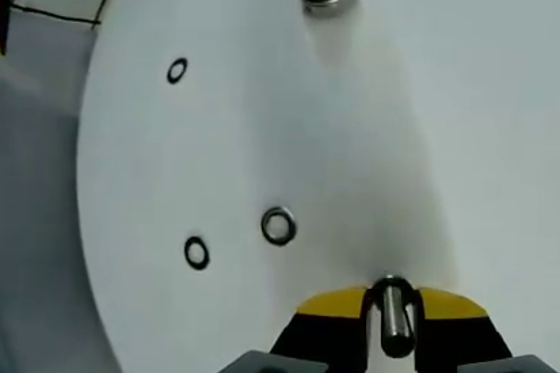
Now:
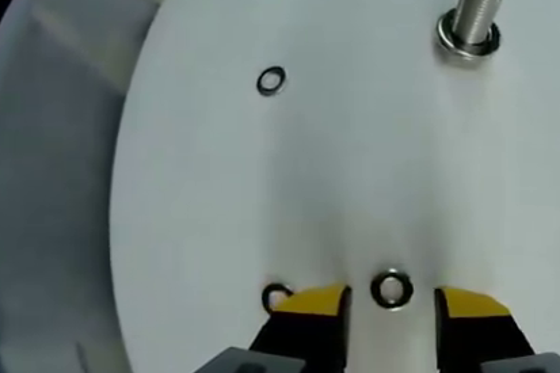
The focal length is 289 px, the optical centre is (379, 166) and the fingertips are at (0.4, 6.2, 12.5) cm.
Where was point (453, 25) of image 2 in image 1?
out of view
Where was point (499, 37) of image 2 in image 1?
out of view
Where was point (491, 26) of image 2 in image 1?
out of view
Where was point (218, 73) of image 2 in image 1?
[142, 76]
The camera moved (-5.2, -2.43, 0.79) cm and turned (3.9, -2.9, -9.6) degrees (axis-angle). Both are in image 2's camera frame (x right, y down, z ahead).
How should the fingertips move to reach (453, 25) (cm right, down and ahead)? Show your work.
Same point in image 1: out of view, so can't triangulate
Estimated depth ≈ 13.2 cm
Right of the camera ≈ 3.8 cm
Down from the camera ≈ -7.2 cm
From the fingertips = (right, down, depth) - fingertips = (3.8, -7.2, 13.2) - (0.4, 6.2, 12.5) = (3.4, -13.4, 0.7) cm
Would closing now pinch that exact spot? no
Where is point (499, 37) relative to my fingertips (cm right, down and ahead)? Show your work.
Same point in image 1: out of view, so can't triangulate
Estimated depth ≈ 13.5 cm
Right of the camera ≈ 6.5 cm
Down from the camera ≈ -7.0 cm
From the fingertips = (right, down, depth) - fingertips = (6.5, -7.0, 13.5) - (0.4, 6.2, 12.5) = (6.1, -13.2, 1.0) cm
Would closing now pinch that exact spot? no
